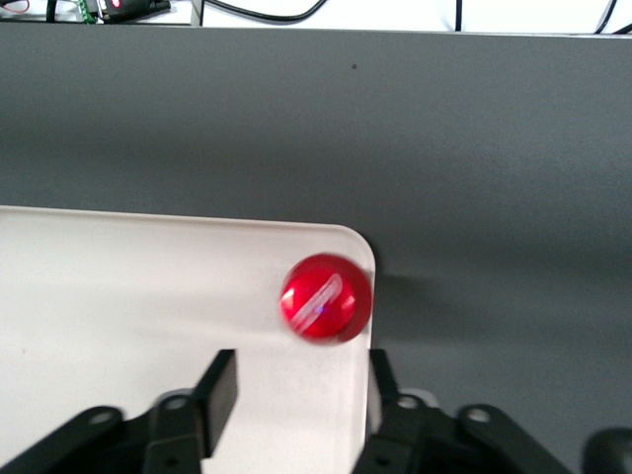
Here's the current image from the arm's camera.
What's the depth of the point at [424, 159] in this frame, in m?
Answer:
~0.33m
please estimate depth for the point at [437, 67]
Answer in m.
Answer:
~0.33m
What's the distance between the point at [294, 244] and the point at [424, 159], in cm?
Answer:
~13cm
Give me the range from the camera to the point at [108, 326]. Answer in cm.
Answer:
~34cm
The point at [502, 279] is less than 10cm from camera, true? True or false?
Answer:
false
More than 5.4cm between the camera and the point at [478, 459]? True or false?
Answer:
true
